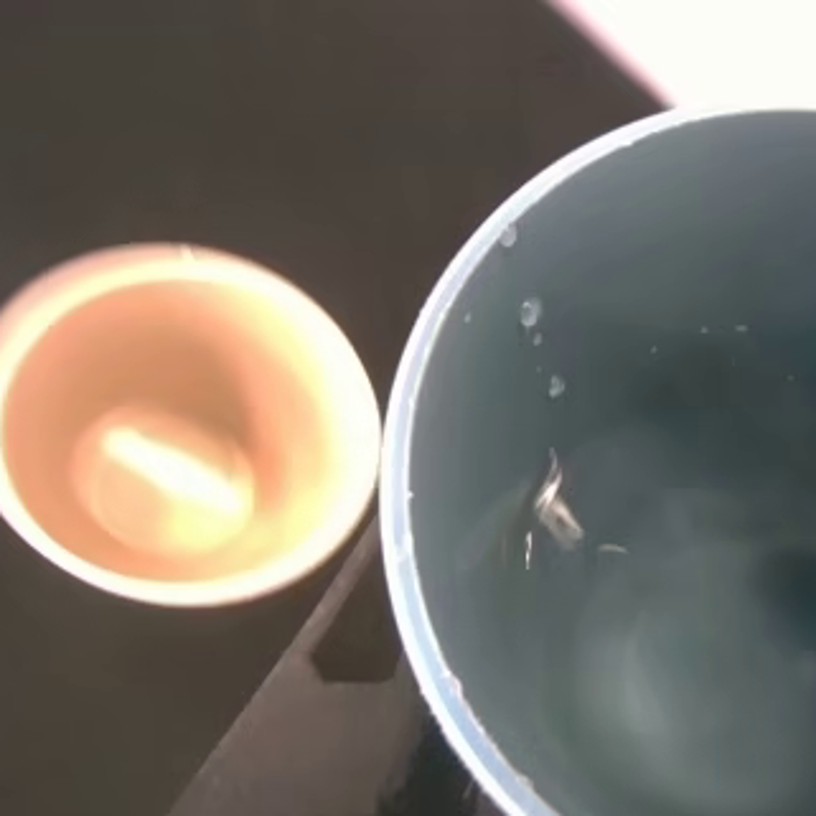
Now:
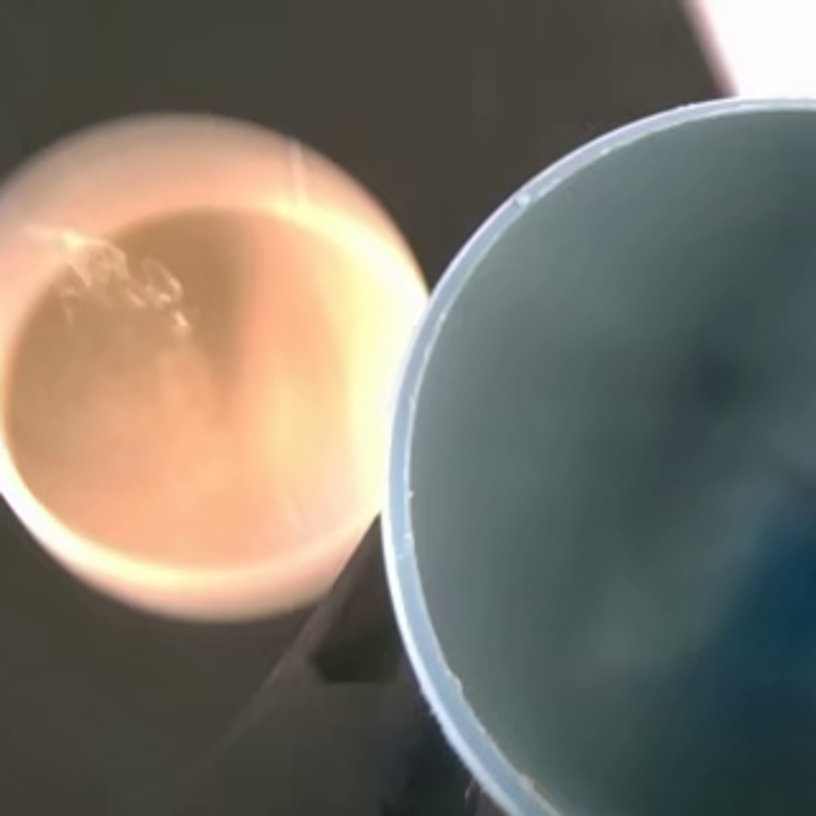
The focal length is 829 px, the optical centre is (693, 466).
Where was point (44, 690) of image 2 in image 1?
[206, 749]
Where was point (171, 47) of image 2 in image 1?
[145, 222]
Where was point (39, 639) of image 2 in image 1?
[190, 709]
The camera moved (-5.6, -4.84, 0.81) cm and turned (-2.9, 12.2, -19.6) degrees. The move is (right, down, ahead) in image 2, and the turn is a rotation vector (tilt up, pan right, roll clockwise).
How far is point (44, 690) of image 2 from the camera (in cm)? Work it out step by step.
Same point in image 1: (206, 749)
Lens distortion: too large to triangulate
Depth ≈ 22.1 cm
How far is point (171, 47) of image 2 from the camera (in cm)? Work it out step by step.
Same point in image 1: (145, 222)
Lens distortion: small
Without the rotation = (145, 222) rotated by (2.9, -12.2, 19.6) degrees = (-13, -112)
Shift in x = -13 − 171 = -184 px
Pixels from centre = -13 − 693 = -706 px
Depth = (focal length × move right − pixels from centre × move ahead) ÷ shift = (829 × (-5.6) − (-706) × 0.81) ÷ (-184) = (-4642.4 − (-571.86)) ÷ (-184) = -4070.54 ÷ (-184) = 22.1 cm
